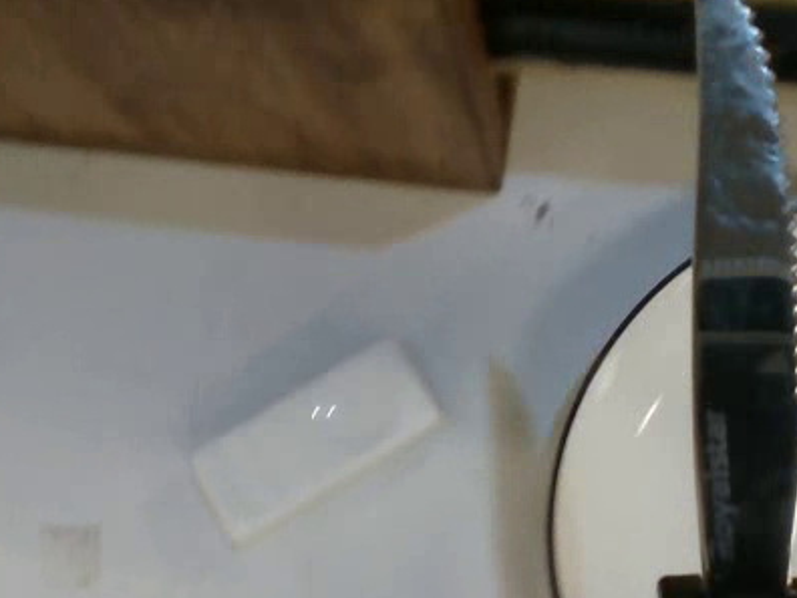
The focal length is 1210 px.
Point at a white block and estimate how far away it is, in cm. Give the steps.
Location: (363, 411)
Edges: (209, 504), (419, 376)
Size in the image = √((419 - 209)² + (504 - 376)²) = 246 px
Real size ≈ 7.5 cm
Depth = focal length × real size / size in the image = 1210 × 7.5 / 246 = 36.9 cm
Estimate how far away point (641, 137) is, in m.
0.382
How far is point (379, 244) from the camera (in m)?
0.386
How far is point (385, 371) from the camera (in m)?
0.368
